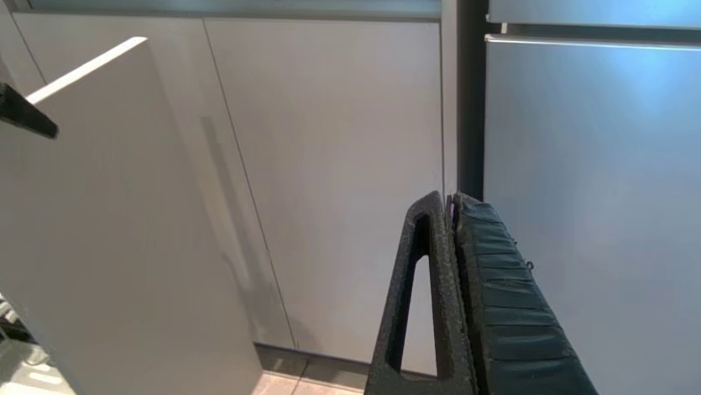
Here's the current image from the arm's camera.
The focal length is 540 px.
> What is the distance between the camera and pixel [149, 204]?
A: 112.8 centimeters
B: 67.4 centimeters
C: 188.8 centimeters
B
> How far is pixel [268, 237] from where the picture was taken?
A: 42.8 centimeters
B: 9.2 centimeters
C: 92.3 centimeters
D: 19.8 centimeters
C
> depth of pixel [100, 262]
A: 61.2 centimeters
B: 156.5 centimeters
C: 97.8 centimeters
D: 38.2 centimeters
A
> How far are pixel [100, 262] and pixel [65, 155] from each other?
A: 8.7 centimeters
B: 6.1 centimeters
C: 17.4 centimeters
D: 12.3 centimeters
D
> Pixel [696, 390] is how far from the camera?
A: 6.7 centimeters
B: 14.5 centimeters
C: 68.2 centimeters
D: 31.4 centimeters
C
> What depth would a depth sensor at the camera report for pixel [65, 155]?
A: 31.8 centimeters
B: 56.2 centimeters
B
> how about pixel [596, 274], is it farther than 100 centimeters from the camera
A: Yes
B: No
B
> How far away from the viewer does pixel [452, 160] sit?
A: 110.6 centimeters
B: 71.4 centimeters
B
